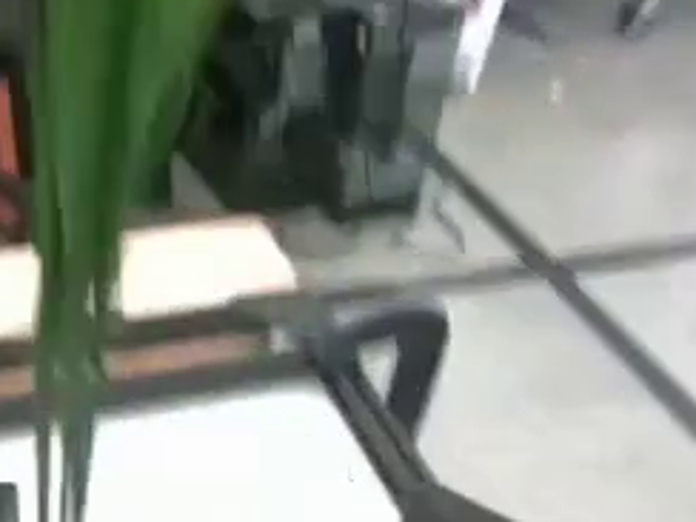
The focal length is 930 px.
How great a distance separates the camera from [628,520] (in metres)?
1.723

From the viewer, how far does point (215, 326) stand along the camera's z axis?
0.612m

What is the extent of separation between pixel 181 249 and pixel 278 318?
0.124 m

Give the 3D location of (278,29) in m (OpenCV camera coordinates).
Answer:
(-0.161, -0.494, 2.063)

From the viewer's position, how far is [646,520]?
1731 millimetres

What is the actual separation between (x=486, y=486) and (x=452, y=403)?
0.216 meters

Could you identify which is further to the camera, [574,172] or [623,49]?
[623,49]

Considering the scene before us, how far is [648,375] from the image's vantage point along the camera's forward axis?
2067mm

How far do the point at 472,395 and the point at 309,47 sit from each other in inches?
32.47

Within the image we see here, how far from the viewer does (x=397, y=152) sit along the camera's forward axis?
237.7cm

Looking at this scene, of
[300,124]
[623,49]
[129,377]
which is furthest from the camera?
[623,49]

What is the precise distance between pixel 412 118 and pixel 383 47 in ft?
0.996

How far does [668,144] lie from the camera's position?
116.31 inches

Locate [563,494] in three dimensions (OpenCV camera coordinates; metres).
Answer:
(0.373, 0.422, 1.745)

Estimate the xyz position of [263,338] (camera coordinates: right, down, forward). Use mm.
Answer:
(-57, 51, 613)

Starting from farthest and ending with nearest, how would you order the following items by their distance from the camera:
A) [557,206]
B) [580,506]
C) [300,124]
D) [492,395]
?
[557,206] → [300,124] → [492,395] → [580,506]

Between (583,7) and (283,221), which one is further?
(583,7)

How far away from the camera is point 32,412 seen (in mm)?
528

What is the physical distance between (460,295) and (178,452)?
1.700 meters

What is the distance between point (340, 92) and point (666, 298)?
0.873m

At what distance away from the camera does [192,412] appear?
0.565m

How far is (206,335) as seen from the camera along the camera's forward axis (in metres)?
0.608
